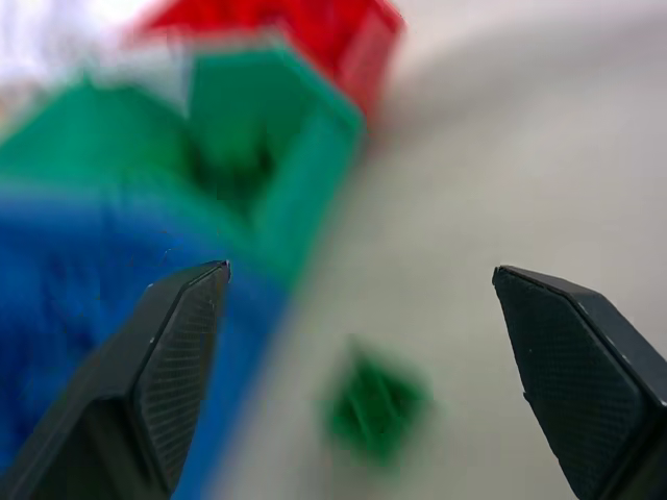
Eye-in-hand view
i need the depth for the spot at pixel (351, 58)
Roughly 26.5 cm.

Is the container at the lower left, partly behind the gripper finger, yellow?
No, the container at the lower left is blue.

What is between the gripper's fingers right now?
Nothing, the gripper is open

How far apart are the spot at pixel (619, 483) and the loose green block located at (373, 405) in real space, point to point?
Roughly 8.6 cm.

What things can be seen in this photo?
Blue, green and red bins, a loose green block, a pale tabletop, two dark gripper fingers

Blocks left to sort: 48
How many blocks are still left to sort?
There are 48 blocks left to sort.

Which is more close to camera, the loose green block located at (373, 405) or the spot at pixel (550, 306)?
The spot at pixel (550, 306).

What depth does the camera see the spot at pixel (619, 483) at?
Roughly 6.1 cm.

